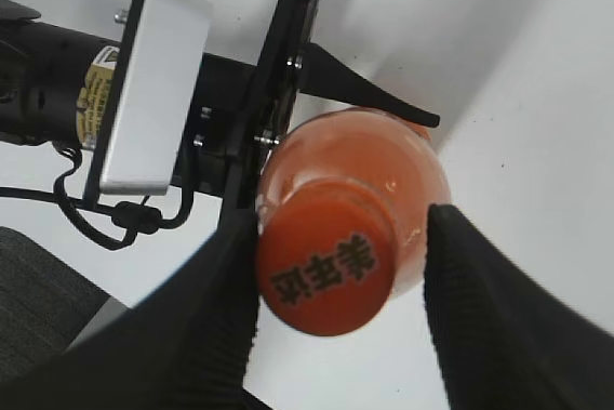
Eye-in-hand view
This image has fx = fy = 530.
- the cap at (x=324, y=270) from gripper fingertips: 1.7 cm
